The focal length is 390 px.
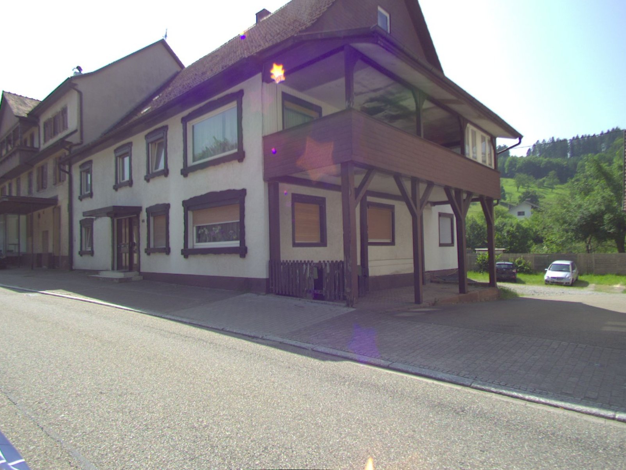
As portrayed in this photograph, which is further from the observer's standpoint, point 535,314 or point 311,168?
point 535,314

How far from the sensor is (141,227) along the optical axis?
14451 mm

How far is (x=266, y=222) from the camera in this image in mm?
9931

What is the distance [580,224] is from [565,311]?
32.4 m

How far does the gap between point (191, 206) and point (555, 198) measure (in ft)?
131

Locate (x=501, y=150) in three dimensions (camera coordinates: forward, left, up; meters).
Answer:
(15.56, -7.32, 3.19)

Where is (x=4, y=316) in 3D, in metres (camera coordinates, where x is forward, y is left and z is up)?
(7.81, 6.40, -1.65)

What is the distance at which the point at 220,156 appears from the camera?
11.3 metres

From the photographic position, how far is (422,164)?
10457mm

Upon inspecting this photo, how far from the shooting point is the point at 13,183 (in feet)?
91.5

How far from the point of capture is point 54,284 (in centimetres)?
1411

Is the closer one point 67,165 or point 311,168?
point 311,168

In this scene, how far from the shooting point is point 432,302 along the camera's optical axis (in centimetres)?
1103

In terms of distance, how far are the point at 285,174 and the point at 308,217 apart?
226cm

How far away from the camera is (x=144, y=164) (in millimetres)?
14293

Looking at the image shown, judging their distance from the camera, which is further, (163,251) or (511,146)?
(511,146)

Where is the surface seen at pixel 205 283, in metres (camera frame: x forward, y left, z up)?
(11.55, 3.21, -1.42)

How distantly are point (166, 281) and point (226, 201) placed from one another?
4194mm

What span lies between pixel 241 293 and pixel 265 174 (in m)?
3.08

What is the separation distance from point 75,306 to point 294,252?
561 cm

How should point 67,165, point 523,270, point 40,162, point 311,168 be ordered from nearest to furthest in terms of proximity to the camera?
point 311,168, point 67,165, point 40,162, point 523,270

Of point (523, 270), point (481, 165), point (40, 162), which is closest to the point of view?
point (481, 165)

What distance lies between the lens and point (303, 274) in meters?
9.38
